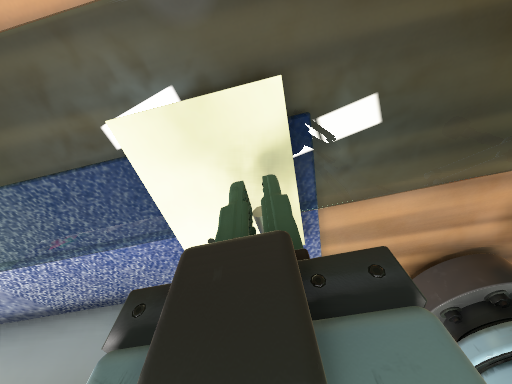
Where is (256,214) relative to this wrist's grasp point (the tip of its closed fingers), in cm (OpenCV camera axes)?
(0.0, 1.6, -0.1)

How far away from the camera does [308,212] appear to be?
0.23 meters

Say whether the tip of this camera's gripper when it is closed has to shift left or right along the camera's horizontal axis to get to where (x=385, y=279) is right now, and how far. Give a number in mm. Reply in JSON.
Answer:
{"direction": "right", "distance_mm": 37}

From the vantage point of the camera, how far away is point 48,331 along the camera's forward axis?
310 mm

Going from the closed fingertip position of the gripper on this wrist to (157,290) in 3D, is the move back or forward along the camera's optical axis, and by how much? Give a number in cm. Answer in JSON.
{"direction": "back", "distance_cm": 8.4}

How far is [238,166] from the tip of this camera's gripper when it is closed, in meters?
0.04

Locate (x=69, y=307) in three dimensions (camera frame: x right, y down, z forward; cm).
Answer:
(-29.4, 18.2, 32.2)

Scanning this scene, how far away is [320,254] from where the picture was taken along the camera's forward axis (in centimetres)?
27.5

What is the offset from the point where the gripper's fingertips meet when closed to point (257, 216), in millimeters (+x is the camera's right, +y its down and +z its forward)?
(1, 18, -3)

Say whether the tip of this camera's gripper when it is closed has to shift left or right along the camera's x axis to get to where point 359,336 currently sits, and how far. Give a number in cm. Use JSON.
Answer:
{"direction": "right", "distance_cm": 2.4}

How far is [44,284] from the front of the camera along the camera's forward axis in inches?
11.36

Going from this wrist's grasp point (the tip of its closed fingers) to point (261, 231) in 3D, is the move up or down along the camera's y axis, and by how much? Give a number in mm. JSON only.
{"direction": "down", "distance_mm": 31}

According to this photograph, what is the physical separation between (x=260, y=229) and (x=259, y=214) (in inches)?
0.59

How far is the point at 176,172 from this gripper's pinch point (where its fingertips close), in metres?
0.08

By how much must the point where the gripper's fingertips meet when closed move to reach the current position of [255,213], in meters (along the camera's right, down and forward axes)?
(-0.001, 0.016, 0.000)

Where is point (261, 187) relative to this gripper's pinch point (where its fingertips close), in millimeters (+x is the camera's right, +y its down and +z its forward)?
(5, -5, 38)

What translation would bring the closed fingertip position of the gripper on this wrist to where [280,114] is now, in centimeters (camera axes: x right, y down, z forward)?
(1.9, -6.2, 0.3)

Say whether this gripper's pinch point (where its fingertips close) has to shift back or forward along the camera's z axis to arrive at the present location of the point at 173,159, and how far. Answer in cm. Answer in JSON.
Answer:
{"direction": "forward", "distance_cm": 2.0}

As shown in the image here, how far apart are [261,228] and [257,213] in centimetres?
1.3
